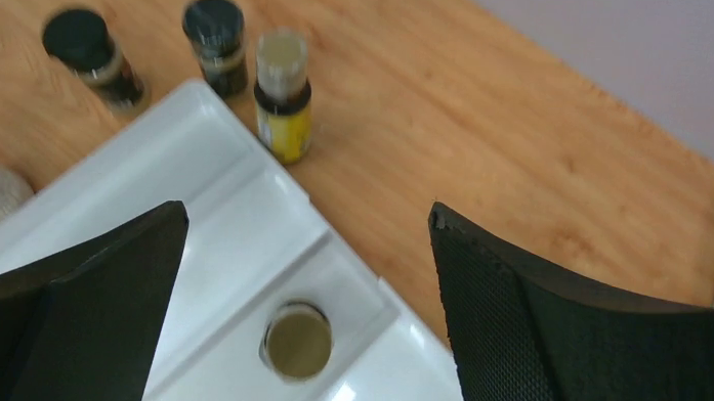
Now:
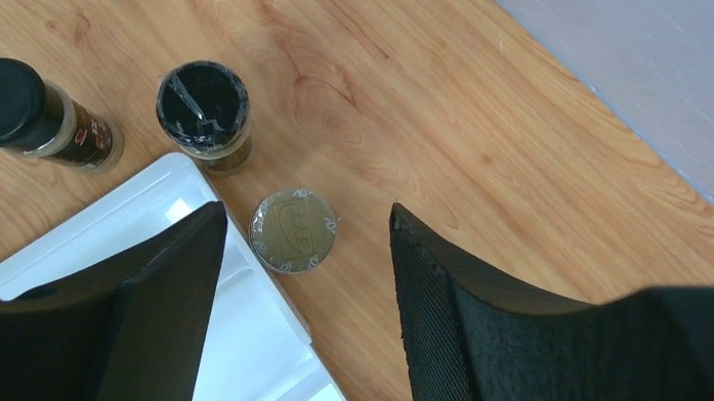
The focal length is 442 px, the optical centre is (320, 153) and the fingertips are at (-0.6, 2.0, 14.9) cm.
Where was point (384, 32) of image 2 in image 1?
out of view
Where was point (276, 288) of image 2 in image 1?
[288, 179]
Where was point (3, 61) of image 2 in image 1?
[79, 12]
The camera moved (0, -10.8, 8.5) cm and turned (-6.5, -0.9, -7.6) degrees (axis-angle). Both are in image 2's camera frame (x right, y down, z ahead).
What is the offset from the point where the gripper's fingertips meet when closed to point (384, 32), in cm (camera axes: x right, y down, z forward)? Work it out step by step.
Match in image 1: out of view, so can't triangulate
Depth by eye ~ 32.4 cm
Right of the camera = (x - centre x) * depth / focal length = (384 - 320) * 32.4 / 442 = 4.7 cm
Down from the camera = (y - centre y) * depth / focal length = (32 - 153) * 32.4 / 442 = -8.9 cm
Offset = (right, down, depth) - fingertips = (4.7, -8.9, 32.4) - (-0.6, 2.0, 14.9) = (5.3, -10.9, 17.5) cm
Between the fingers? no
